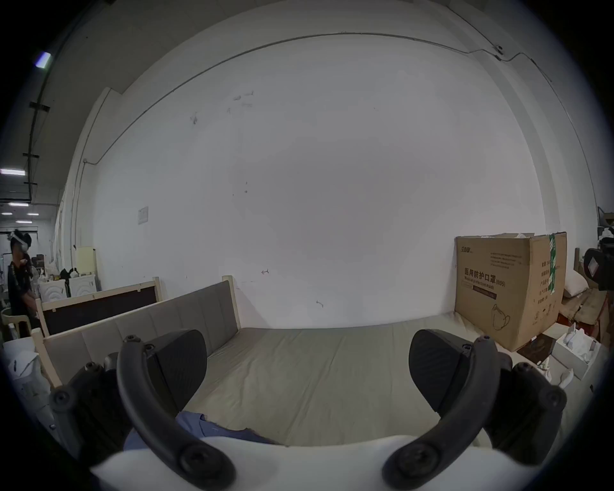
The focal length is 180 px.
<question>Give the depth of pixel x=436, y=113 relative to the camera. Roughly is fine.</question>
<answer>Approx. 34 in.</answer>
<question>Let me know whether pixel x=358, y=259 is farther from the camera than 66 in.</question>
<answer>No.</answer>
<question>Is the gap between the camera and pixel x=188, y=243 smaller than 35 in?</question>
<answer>No.</answer>
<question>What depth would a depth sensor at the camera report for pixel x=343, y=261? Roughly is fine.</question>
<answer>Approx. 41 in.</answer>
